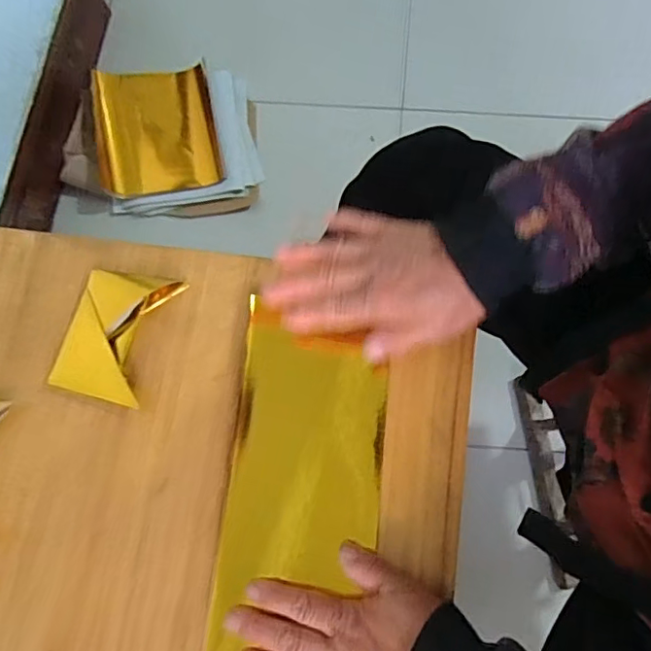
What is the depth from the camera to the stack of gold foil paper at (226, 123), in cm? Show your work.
Opposite edges: (60, 175), (263, 175)
Actual span across the line of sight ≈ 35.6 cm
Span in the image = 263 - 60 = 203 px
Focal length ≈ 550 px
Depth = focal length * actual span / span in the image = 550 * 35.6 / 203 = 96.5 cm
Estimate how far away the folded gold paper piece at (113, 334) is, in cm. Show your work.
Opposite edges: (137, 277), (89, 398)
Actual span across the line of sight ≈ 9.9 cm
Span in the image = sqrt((137 - 89)^2 + (398 - 277)^2) = 130 px
Depth = focal length * actual span / span in the image = 550 * 9.9 / 130 = 41.9 cm
